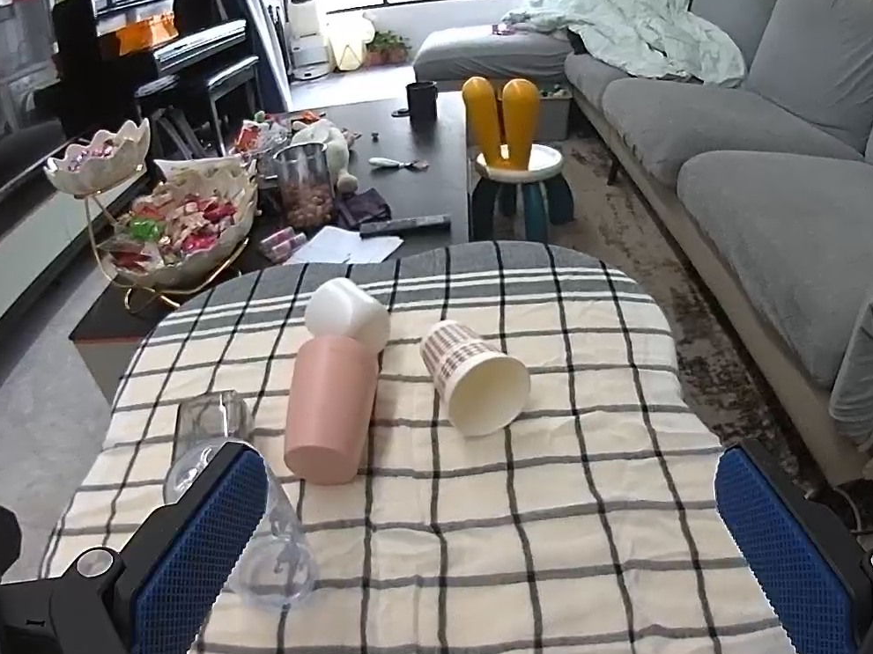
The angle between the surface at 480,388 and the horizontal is 82 degrees.
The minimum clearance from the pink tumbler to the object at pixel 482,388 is 1.7 inches.
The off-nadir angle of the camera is 52 degrees.
